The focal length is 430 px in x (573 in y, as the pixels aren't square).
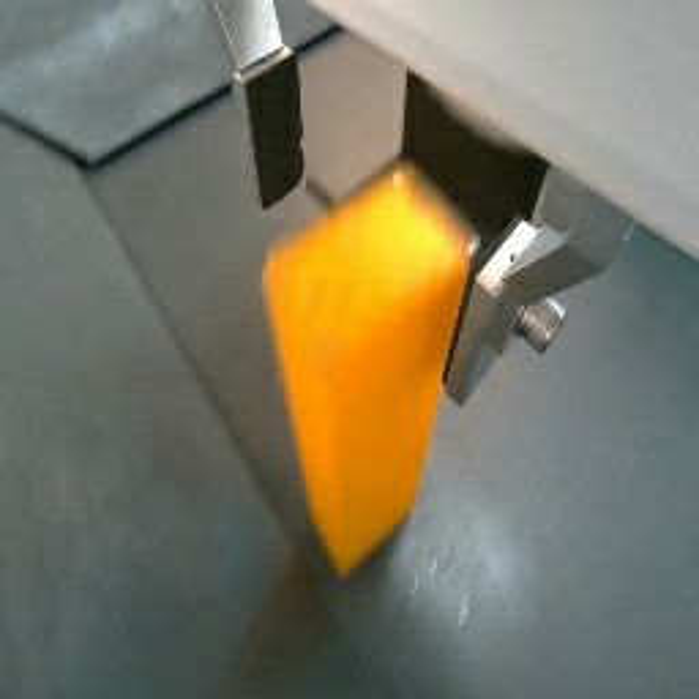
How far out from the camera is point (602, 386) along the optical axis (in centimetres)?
26.5

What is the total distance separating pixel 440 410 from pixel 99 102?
35.3cm

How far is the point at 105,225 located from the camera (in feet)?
1.077

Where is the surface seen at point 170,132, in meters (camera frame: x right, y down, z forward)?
(-0.160, -0.153, 0.397)

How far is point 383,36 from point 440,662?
20.4cm

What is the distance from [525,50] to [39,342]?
0.235 meters

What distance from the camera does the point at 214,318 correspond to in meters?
0.300

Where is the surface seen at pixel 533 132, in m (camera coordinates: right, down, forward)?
(0.031, -0.026, 0.069)

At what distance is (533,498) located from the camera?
237 mm

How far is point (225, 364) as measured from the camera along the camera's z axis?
28.3 cm

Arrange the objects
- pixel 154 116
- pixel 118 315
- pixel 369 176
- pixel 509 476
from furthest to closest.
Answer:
1. pixel 154 116
2. pixel 369 176
3. pixel 118 315
4. pixel 509 476

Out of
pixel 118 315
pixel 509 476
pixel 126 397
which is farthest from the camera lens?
pixel 118 315

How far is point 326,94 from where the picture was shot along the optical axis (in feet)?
1.357

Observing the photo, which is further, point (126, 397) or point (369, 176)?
point (369, 176)

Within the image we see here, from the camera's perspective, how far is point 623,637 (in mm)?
205

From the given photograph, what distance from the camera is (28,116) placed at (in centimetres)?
35.2

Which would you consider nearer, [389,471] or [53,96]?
[389,471]

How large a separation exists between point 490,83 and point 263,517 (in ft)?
0.633

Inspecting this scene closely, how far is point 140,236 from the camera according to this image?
0.338 meters

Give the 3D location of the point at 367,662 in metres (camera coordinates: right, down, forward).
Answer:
(0.012, 0.113, 0.204)

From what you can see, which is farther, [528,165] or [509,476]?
[528,165]

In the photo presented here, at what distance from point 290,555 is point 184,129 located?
32.0cm

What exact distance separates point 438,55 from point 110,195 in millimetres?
362
